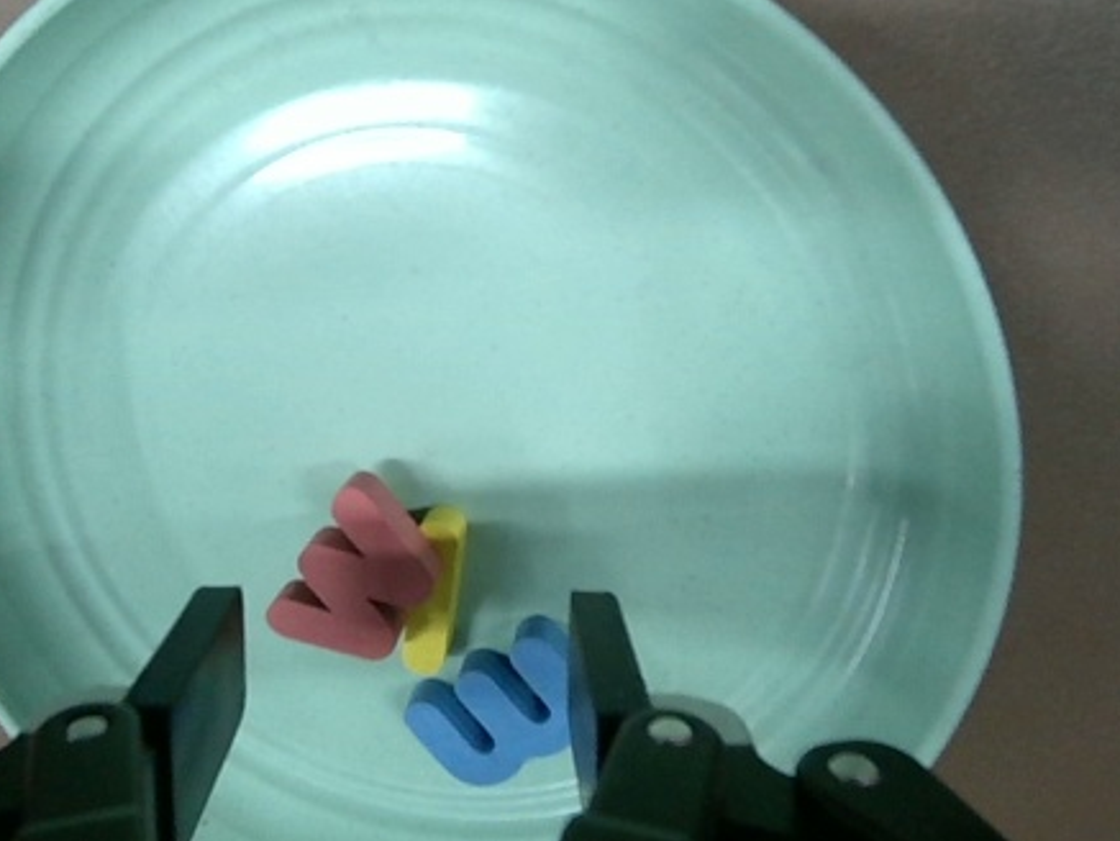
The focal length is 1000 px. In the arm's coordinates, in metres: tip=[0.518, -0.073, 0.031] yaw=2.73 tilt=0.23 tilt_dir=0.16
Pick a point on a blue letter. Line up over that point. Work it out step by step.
Blue letter: pixel (495, 703)
Going straight down, the gripper lands at: (432, 605)
Error right in the picture: about 0.011 m
Error up in the picture: about -0.025 m
Picture right, in the arm's axes = (cos(yaw), sin(yaw)) = (cos(2.73), sin(2.73)) = (-0.916, 0.400)
Picture up, in the arm's axes = (-sin(yaw), cos(yaw)) = (-0.400, -0.916)
Move = error right * picture right + error up * picture up = 0.011 * (-0.916, 0.400) + (-0.025) * (-0.400, -0.916) = (0.000, 0.027) m
New position = tip + move = (0.518, -0.073) + (0.000, 0.027) = (0.518, -0.046) m
Distance to move = sqrt(0.000^2 + 0.027^2) = 0.027 m
Lined up already (within 0.02 m)? 0.027 >= 0.02, so no
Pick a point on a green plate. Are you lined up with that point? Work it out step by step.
Green plate: pixel (408, 232)
Going straight down, the gripper lands at: (432, 605)
Error right in the picture: about -0.005 m
Error up in the picture: about 0.068 m
Picture right, in the arm's axes = (cos(yaw), sin(yaw)) = (cos(2.73), sin(2.73)) = (-0.916, 0.400)
Picture up, in the arm's axes = (-sin(yaw), cos(yaw)) = (-0.400, -0.916)
Move = error right * picture right + error up * picture up = -0.005 * (-0.916, 0.400) + 0.068 * (-0.400, -0.916) = (-0.023, -0.064) m
New position = tip + move = (0.518, -0.073) + (-0.023, -0.064) = (0.495, -0.137) m
Distance to move = sqrt((-0.023)^2 + (-0.064)^2) = 0.068 m
Lined up (within 0.02 m)? 0.068 >= 0.02, so no
